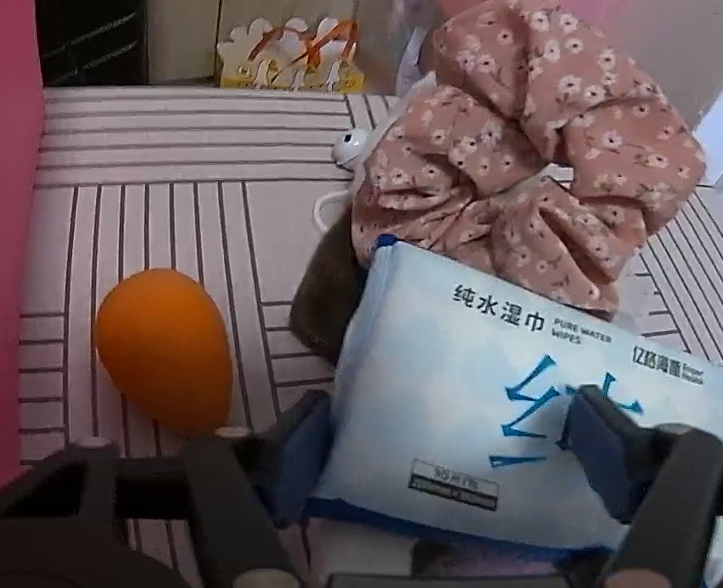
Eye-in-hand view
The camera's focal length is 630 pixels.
Question: Are the camera and the point at (401, 376) less than 30 cm apart? Answer yes or no.
Answer: Yes

Question: Which has the larger distance to the camera, the point at (80, 104) or the point at (482, 527)?
Answer: The point at (80, 104)

Question: Tell me the distance from the camera to the point at (718, 210).
Answer: ~32.6 cm

Question: Give me the direct distance from the point at (401, 376) to the point at (80, 104).
Answer: ~21.0 cm

Question: Order the point at (692, 163) and the point at (292, 120) by distance to the camera: which is closest?
Answer: The point at (692, 163)

Question: Depth to the point at (366, 438), please.
Answer: ~14.1 cm

Question: What is the distance between the point at (718, 210) and the point at (292, 120), measured point to point?
Answer: ~24.6 cm

